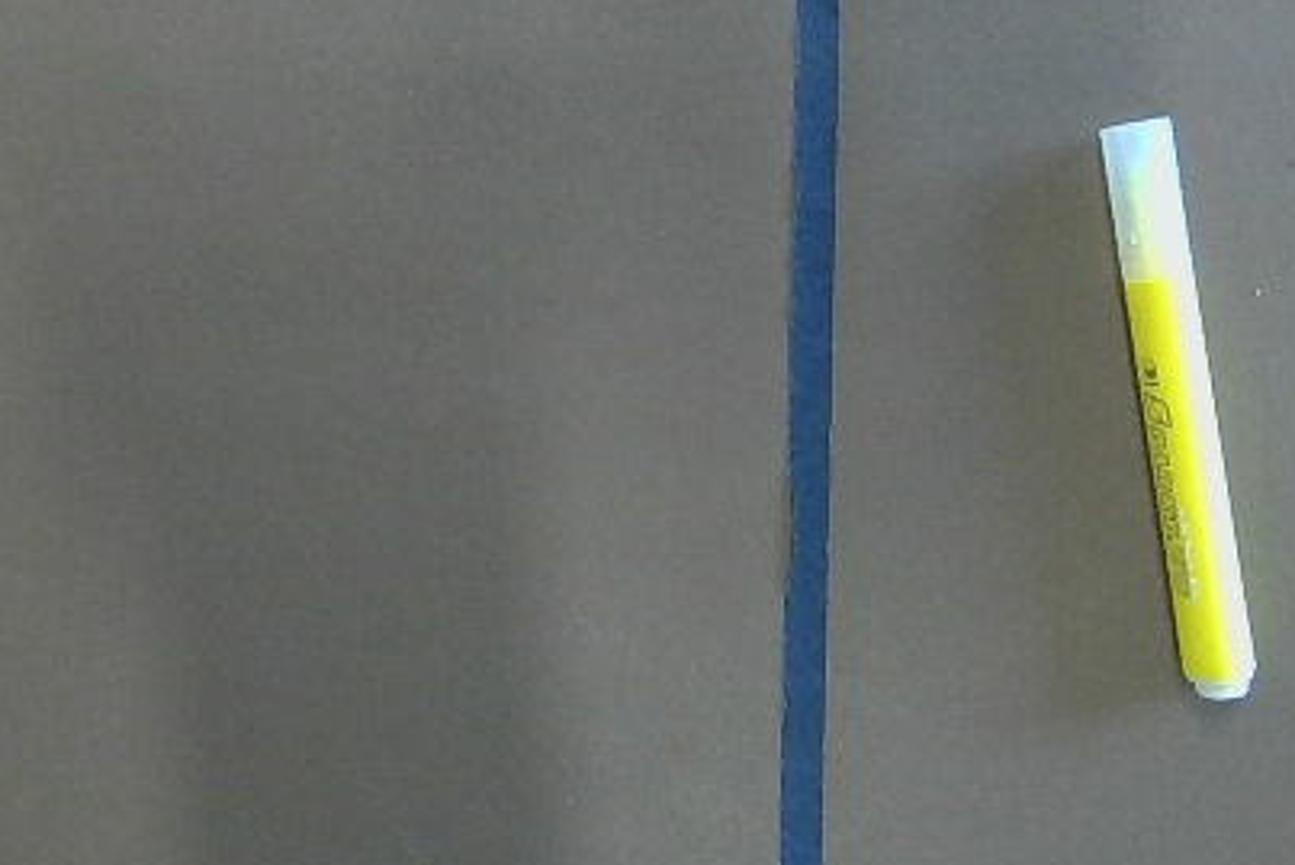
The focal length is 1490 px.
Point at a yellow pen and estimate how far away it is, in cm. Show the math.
Pixel: (1177, 413)
Edge pixels: (1134, 122), (1223, 700)
Span in the image = √((1223 - 1134)² + (700 - 122)²) = 585 px
Real span ≈ 13.4 cm
Distance from the camera = focal length · real span / span in the image = 1490 · 13.4 / 585 = 34.1 cm
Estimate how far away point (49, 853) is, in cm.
36.2
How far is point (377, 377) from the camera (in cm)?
35.2
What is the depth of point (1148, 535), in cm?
34.7
